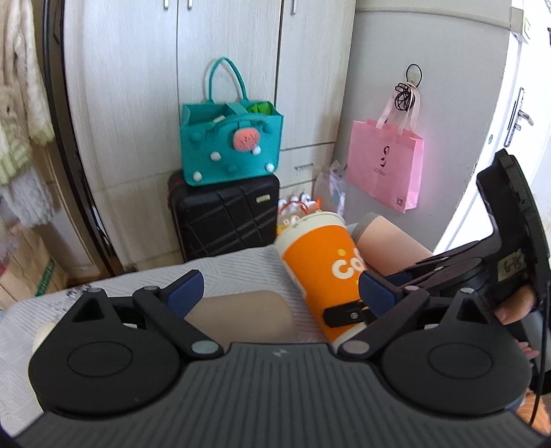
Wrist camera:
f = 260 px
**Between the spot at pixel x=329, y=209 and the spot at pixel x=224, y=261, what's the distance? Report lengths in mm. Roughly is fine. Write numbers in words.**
nine hundred forty-four millimetres

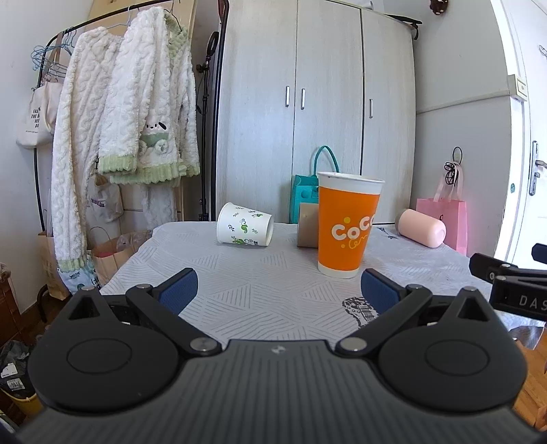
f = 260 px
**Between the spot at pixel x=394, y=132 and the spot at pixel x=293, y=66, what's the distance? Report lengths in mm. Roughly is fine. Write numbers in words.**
six hundred twelve millimetres

